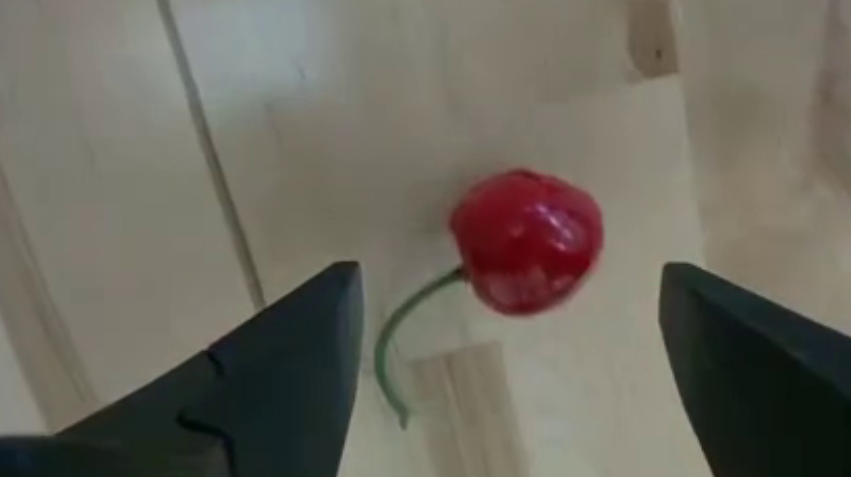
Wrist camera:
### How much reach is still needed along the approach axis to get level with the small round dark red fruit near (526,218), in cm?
1.0 centimetres.

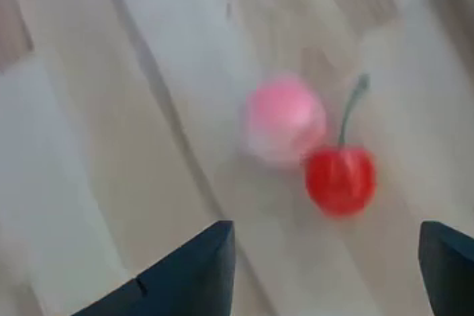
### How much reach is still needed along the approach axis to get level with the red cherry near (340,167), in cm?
4.8 centimetres.

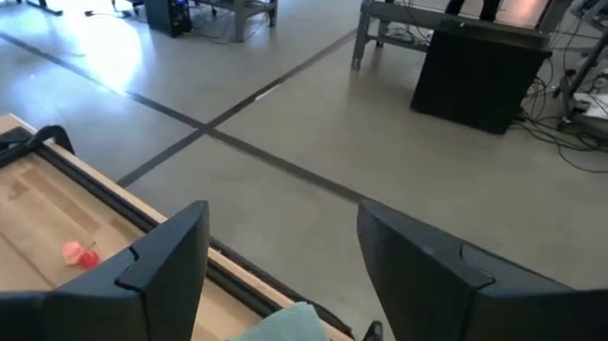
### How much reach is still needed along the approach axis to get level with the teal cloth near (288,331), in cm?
22.3 centimetres.

